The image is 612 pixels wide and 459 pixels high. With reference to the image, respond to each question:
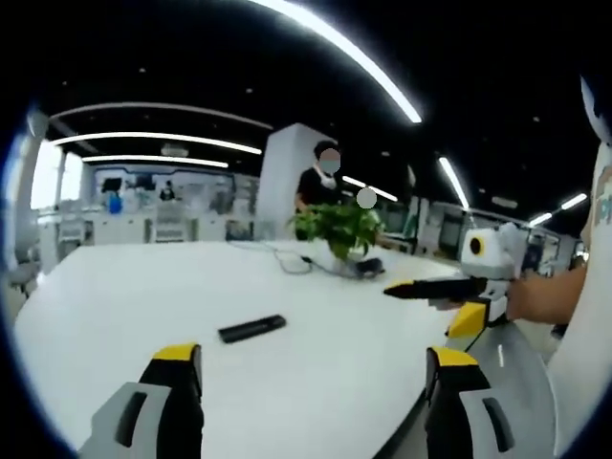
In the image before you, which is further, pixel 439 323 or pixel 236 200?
pixel 236 200

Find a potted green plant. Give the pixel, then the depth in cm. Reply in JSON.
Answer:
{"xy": [337, 226], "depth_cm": 78.4}

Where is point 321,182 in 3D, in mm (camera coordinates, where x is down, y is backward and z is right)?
(-549, -1651, 42)

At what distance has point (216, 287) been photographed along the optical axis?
1.736ft

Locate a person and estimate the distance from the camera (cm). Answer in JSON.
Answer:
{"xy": [320, 182], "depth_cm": 165.0}

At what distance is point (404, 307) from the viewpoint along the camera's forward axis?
572mm

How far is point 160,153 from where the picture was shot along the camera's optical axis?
9.400 ft

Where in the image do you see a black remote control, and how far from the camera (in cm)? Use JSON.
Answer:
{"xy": [252, 328], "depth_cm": 35.7}

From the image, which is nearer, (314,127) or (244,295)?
(244,295)

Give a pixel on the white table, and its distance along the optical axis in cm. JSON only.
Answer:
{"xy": [144, 287], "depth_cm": 40.7}

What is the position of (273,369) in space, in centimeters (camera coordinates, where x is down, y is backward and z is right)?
(19.4, -27.5, -7.0)

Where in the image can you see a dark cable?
(292, 260)

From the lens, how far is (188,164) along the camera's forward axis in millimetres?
3287

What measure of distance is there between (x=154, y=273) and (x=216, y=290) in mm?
259

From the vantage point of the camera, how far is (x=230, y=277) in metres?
0.62

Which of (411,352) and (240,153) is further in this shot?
(240,153)

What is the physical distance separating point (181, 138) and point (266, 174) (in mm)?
2059

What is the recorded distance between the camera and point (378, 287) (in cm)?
73.2

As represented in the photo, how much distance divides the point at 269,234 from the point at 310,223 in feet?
8.22

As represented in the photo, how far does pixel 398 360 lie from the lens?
321 millimetres

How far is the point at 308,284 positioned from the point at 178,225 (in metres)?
2.50

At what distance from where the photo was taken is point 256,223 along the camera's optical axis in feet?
10.33
